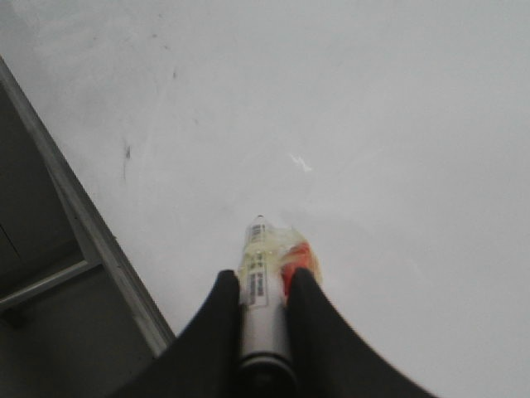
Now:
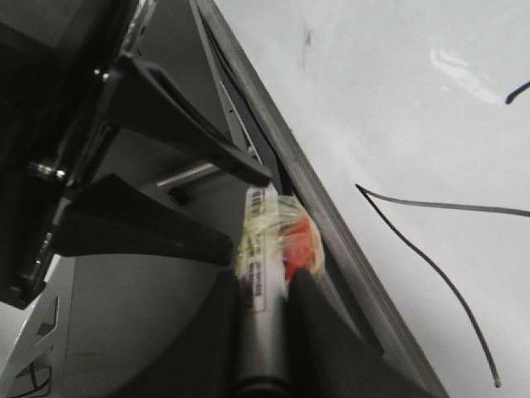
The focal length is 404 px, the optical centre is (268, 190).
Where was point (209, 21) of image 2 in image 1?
[33, 137]
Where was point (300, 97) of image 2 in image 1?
[122, 205]
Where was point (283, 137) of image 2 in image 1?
[107, 244]
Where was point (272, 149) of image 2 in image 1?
[97, 258]
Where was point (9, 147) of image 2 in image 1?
moved
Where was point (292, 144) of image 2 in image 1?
[116, 251]
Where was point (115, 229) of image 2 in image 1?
moved
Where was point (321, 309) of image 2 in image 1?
on the gripper
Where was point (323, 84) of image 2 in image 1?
[142, 193]
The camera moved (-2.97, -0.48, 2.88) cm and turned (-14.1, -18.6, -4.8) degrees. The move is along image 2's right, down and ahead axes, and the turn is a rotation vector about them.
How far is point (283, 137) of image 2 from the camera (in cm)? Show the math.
Same point in image 1: (107, 244)
Lens distortion: small
Corrected for the turn = (107, 244) rotated by (14.1, 18.6, 4.8) degrees = (247, 136)
Shift in x = 247 - 283 = -36 px
Pixels from centre = 247 - 268 = -21 px
Depth = (focal length * move right - pixels from centre * move ahead) / shift = (404 * (-2.97) - (-21) * 2.88) / (-36) = (-1199.88 - (-60.48)) / (-36) = -1139.4 / (-36) = 31.7 cm
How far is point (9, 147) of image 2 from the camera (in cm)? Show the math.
Same point in image 1: it moved, so can't triangulate
Estimated depth ~ 13.8 cm
